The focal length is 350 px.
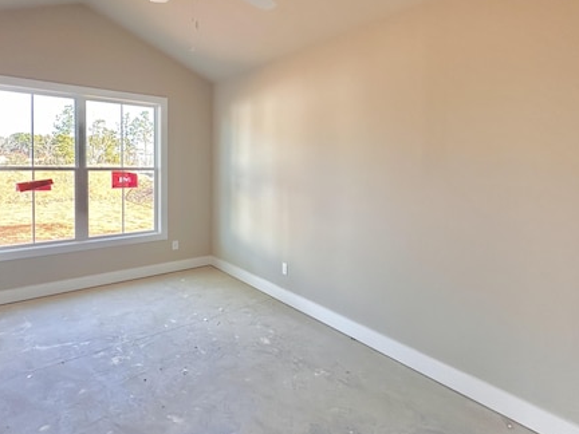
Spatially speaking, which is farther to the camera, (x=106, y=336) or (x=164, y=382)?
(x=106, y=336)

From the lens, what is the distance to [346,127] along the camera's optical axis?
2.90m

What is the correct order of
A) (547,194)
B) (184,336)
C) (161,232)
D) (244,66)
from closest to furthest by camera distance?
(547,194) < (184,336) < (244,66) < (161,232)

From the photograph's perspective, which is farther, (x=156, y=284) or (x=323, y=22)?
(x=156, y=284)

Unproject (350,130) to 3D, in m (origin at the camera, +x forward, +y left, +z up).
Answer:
(2.87, -0.53, 0.75)

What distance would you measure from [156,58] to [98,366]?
3.50m

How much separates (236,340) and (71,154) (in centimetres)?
287

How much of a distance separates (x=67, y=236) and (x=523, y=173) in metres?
4.51

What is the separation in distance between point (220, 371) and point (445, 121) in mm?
2323

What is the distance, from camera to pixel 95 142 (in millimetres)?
4243

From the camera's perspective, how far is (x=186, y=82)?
4.63m

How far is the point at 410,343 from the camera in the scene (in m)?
2.62

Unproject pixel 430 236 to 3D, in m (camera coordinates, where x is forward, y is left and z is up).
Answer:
(2.39, -0.99, -0.12)

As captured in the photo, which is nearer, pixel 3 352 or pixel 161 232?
pixel 3 352

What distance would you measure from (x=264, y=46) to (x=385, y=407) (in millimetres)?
3211

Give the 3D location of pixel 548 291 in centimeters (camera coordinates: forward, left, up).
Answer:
(187, -142, -40)

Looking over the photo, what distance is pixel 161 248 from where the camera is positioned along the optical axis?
189 inches

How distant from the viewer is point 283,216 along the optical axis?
12.3 feet

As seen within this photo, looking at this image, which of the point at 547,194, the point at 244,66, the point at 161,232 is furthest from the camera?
the point at 161,232

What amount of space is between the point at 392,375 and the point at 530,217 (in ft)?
4.68

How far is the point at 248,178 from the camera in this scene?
14.0 ft

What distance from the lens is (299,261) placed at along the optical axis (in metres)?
3.59

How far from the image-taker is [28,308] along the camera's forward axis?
3750 millimetres
